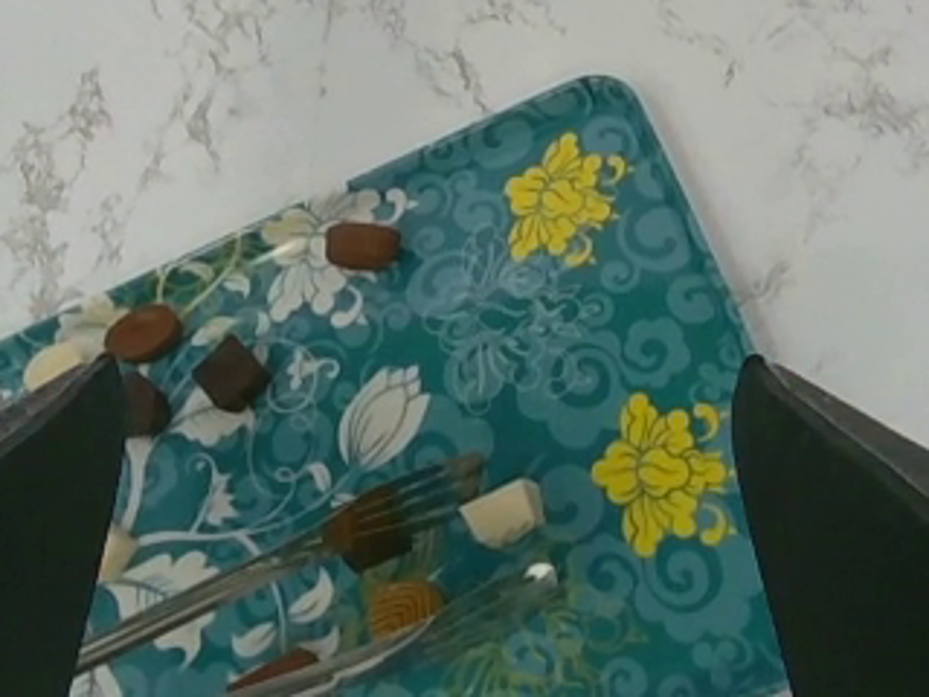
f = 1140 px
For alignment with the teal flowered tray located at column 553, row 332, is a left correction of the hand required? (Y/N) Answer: N
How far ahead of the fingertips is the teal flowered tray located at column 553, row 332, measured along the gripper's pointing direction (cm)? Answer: 19.4 cm
